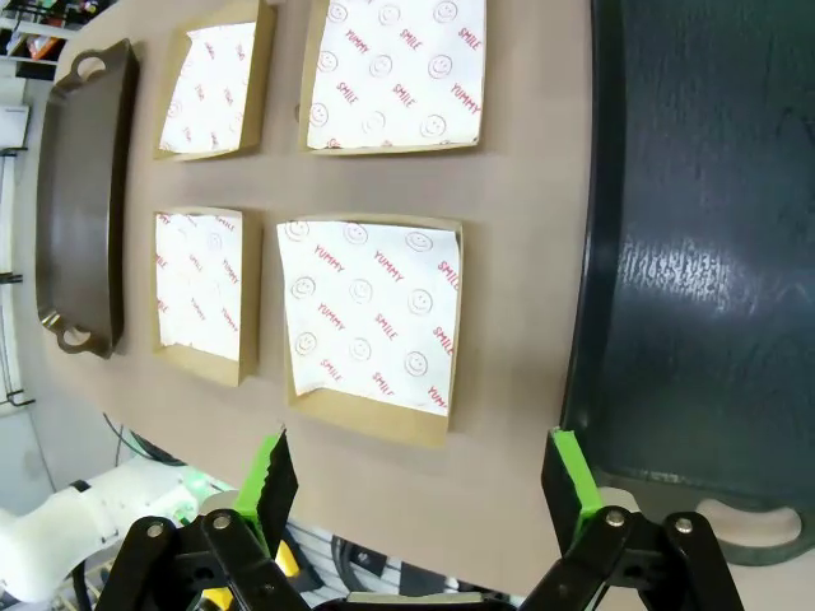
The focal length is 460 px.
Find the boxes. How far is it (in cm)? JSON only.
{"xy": [371, 320], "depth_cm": 33.2}
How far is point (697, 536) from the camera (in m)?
0.090
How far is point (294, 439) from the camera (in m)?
0.382
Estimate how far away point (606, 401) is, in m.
0.263
